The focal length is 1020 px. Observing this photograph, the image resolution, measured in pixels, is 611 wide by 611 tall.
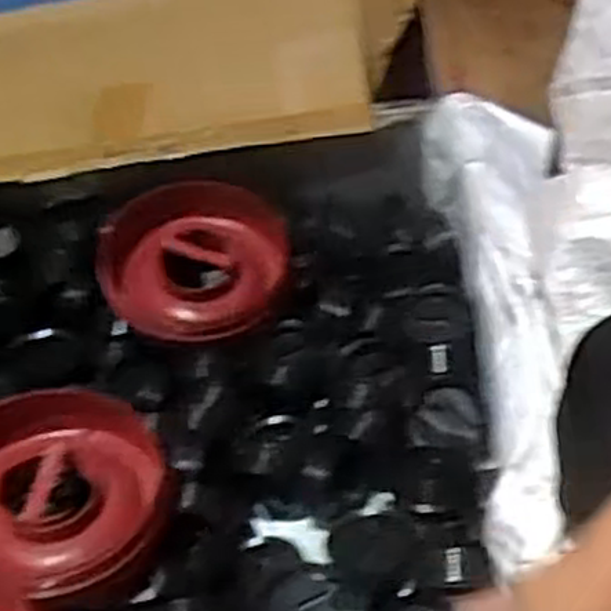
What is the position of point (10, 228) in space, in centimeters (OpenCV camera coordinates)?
(-27.0, -6.8, 97.2)

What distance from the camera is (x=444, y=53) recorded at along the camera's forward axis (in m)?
0.932

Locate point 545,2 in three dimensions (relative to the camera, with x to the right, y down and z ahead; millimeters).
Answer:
(194, -241, 848)

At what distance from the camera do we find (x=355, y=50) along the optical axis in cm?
102.4

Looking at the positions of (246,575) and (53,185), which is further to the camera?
(53,185)

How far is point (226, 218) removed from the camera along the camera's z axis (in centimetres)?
98.3

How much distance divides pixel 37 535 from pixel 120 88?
48.8cm

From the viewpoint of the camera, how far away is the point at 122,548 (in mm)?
674

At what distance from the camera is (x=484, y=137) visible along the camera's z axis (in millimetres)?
882

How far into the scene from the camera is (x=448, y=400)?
0.841 metres

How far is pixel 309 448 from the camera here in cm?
78.3

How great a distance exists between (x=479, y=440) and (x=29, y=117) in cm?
52.7

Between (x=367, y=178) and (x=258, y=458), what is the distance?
0.354 metres

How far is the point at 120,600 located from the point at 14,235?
406 mm

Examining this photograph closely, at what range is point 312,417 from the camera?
33.92 inches

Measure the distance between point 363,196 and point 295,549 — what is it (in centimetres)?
41.0

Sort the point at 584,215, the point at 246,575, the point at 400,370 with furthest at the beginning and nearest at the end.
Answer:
1. the point at 400,370
2. the point at 246,575
3. the point at 584,215

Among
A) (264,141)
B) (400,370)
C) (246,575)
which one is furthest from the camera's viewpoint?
(264,141)

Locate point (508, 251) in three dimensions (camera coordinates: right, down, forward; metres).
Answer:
(0.143, -0.037, 0.725)

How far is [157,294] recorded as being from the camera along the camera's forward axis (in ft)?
2.866

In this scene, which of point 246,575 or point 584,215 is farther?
point 246,575

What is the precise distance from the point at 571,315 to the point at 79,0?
0.631 metres

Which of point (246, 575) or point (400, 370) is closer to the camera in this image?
point (246, 575)
